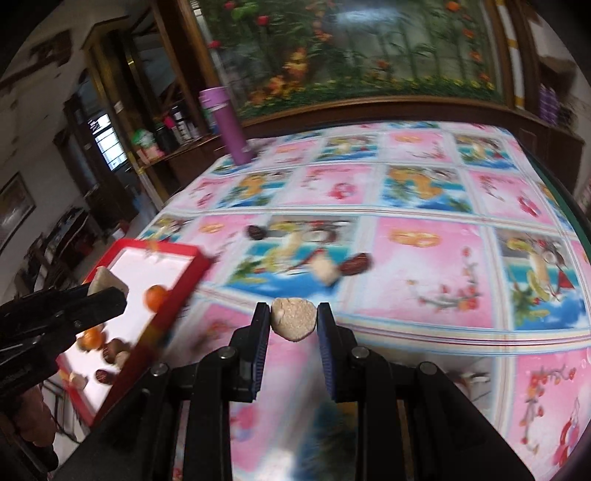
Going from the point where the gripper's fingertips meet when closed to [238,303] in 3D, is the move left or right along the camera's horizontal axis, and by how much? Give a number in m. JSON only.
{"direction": "left", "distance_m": 0.055}

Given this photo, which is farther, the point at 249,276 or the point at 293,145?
the point at 293,145

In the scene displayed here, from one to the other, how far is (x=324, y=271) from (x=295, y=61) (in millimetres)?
1309

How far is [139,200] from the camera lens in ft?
10.458

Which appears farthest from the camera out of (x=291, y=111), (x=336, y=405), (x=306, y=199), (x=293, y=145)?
(x=291, y=111)

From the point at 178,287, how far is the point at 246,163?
0.410 meters

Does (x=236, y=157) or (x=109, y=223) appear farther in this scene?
(x=109, y=223)

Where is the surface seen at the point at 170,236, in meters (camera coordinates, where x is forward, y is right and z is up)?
(0.375, -0.225, 0.024)

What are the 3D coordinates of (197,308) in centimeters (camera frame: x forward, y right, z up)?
(22.8, -10.4, -6.4)

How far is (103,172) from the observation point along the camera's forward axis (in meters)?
2.462

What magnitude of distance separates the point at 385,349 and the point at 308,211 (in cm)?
20.1

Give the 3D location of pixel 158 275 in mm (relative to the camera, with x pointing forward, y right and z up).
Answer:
(285, -192, -35)

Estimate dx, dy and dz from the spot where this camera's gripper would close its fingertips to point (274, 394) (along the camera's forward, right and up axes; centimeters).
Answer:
(1.4, -1.4, -6.9)

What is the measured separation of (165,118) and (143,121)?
0.286 meters

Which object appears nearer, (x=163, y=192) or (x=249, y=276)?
(x=249, y=276)

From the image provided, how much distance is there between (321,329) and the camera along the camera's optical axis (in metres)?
0.100

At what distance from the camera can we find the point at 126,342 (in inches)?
8.06

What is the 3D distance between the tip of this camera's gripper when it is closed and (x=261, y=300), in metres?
0.090

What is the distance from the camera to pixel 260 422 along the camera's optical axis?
127mm

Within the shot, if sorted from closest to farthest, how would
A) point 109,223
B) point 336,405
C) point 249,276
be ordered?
point 336,405 < point 249,276 < point 109,223

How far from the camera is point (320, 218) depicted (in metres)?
0.280

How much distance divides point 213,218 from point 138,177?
205.6 cm

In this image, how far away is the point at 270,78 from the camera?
1.085 metres

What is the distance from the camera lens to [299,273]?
0.738ft

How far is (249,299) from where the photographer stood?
0.716 feet

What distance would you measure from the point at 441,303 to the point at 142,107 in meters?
2.496

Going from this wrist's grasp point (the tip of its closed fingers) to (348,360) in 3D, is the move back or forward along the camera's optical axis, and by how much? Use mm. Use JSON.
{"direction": "back", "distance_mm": 53}
